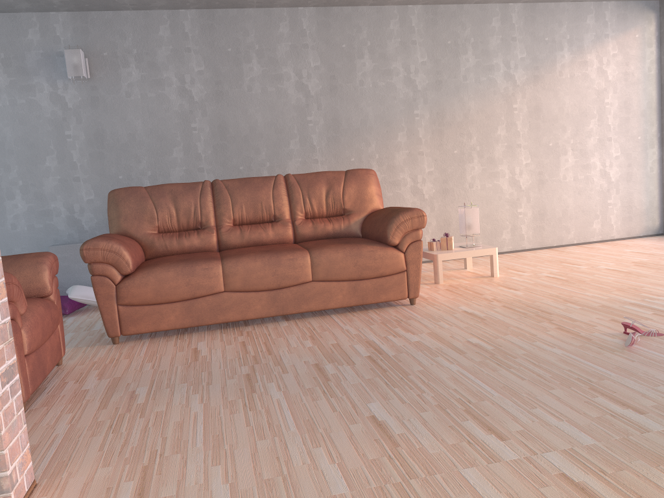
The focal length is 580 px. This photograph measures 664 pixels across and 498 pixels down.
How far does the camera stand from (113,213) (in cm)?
412

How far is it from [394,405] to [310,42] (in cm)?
398

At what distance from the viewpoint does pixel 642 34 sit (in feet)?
19.7

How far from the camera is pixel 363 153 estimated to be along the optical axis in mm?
5483

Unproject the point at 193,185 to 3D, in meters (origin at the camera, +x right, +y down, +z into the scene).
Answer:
(-1.03, -0.48, 4.30)

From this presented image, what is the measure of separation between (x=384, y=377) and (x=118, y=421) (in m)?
1.11

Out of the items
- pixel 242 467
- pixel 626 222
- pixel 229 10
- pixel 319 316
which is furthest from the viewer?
pixel 626 222

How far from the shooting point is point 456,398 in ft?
7.30

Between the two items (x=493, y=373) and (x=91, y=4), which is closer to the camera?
(x=493, y=373)

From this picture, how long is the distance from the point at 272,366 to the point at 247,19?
11.6 ft

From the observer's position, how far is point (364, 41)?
5.38 metres

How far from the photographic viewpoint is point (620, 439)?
70.6 inches

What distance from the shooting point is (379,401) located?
2263mm

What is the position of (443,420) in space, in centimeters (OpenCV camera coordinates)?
(39, 61, 204)

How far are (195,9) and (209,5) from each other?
156mm

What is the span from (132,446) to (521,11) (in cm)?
542

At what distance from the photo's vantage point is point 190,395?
98.3 inches

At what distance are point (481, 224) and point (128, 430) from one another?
4.39 meters

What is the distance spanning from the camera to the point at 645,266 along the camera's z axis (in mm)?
4563

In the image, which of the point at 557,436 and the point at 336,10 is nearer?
the point at 557,436

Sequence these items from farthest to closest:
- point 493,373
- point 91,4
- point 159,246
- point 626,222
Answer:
point 626,222
point 91,4
point 159,246
point 493,373

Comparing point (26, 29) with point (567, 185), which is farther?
point (567, 185)

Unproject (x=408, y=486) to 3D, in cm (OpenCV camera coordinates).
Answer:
(21, 67, 162)
